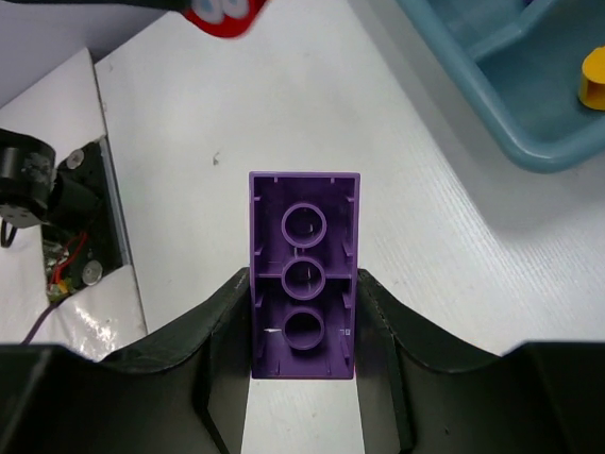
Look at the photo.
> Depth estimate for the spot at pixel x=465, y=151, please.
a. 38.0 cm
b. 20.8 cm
a
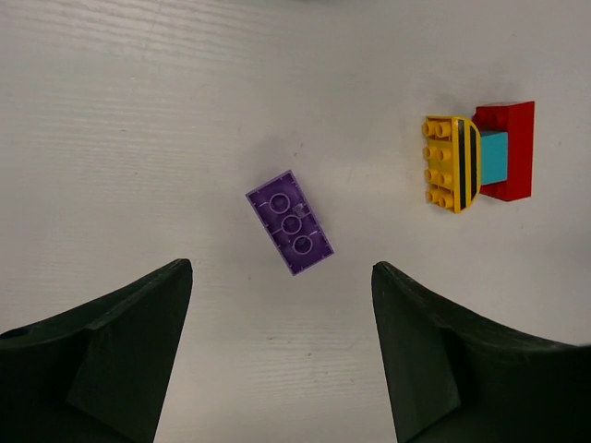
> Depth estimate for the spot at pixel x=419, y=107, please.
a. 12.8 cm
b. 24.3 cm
b
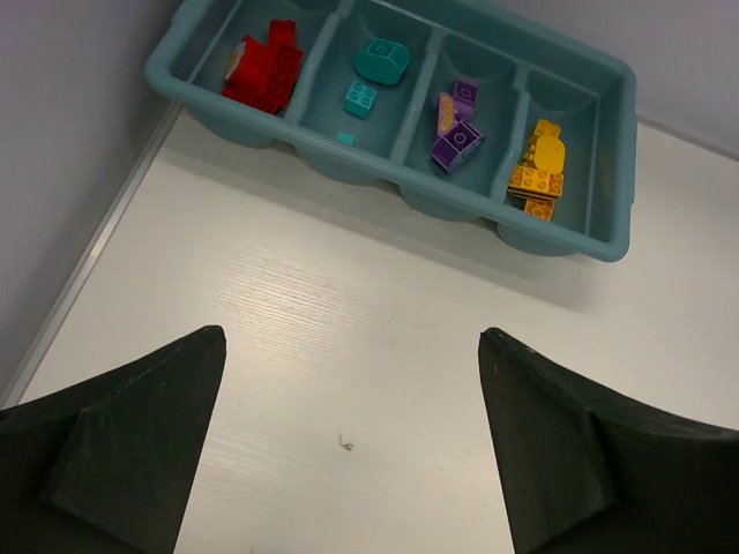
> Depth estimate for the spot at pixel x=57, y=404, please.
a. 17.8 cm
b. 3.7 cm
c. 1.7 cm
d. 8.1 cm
d
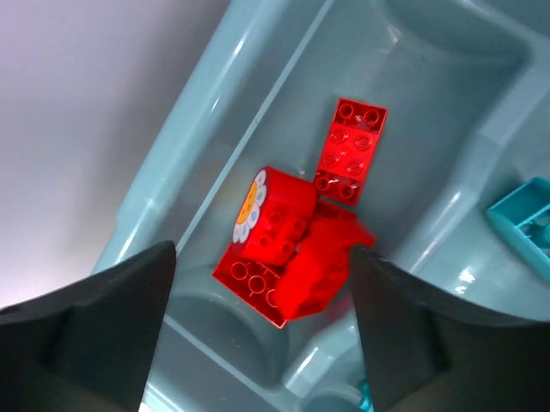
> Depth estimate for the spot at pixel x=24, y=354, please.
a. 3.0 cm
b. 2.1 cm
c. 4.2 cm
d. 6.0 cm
d
